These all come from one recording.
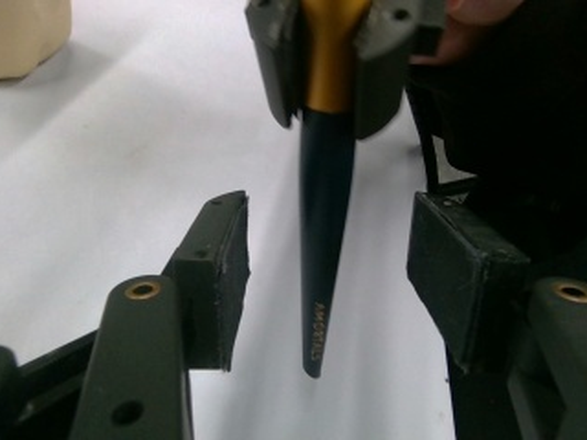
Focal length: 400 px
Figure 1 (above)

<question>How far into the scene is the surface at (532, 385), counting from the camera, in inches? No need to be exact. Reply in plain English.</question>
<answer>Around 3 inches.</answer>
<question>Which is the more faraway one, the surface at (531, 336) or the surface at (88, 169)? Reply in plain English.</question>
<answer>The more distant is the surface at (88, 169).</answer>
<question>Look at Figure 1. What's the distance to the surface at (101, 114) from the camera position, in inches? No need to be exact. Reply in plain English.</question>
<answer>Around 10 inches.</answer>
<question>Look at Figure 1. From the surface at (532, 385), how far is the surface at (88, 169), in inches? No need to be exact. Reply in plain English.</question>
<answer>It comes to 9 inches.</answer>
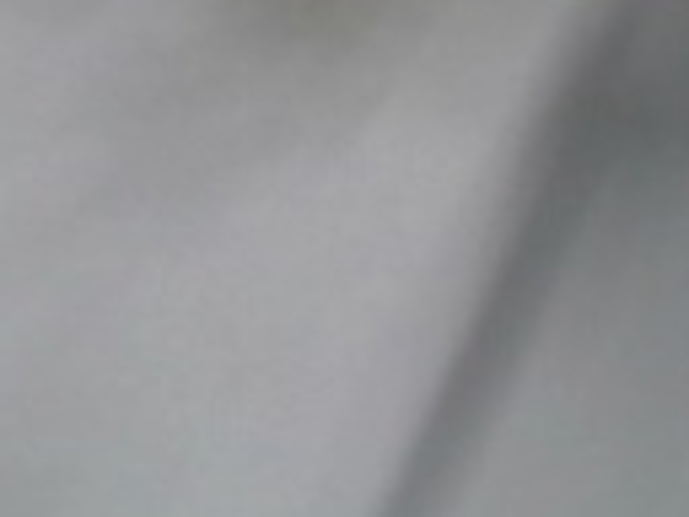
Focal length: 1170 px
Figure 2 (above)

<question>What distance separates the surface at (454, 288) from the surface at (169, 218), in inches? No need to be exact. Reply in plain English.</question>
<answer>I'd say 3 inches.</answer>
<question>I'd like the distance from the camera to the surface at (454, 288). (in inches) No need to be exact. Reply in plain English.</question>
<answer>Roughly 12 inches from the viewpoint.</answer>
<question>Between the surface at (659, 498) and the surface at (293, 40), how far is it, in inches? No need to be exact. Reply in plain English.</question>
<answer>It's about 6 inches.</answer>
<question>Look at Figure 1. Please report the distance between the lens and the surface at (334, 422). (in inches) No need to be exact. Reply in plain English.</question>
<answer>That's 7 inches.</answer>
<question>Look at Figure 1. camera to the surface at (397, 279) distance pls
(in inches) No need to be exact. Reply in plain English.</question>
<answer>Approximately 10 inches.</answer>
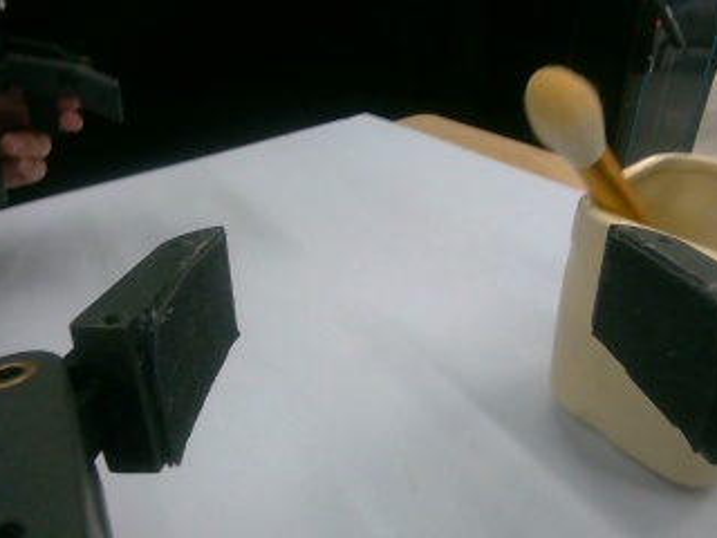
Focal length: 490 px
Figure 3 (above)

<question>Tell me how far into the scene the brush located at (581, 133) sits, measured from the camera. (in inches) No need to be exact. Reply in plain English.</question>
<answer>Its depth is about 7 inches.</answer>
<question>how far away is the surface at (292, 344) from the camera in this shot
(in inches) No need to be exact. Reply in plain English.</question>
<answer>That's 12 inches.</answer>
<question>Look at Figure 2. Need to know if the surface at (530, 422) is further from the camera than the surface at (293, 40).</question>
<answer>no</answer>
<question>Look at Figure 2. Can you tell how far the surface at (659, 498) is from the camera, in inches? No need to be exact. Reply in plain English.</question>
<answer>11 inches or so.</answer>
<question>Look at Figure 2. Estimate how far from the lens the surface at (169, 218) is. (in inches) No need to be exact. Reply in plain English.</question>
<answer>Depth: 11 inches.</answer>
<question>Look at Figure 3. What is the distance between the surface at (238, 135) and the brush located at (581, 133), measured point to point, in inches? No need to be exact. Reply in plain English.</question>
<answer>31 inches or so.</answer>
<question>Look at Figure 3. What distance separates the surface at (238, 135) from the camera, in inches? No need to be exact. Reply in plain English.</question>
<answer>Close to 35 inches.</answer>
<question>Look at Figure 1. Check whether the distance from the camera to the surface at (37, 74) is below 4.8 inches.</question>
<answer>no</answer>
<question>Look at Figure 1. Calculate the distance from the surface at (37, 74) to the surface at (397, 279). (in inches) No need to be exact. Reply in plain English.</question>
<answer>approx 10 inches</answer>
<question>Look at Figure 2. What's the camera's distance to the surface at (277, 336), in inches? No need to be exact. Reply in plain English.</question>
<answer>11 inches or so.</answer>
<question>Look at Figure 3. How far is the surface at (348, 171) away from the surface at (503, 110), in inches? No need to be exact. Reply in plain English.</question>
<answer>~44 inches</answer>
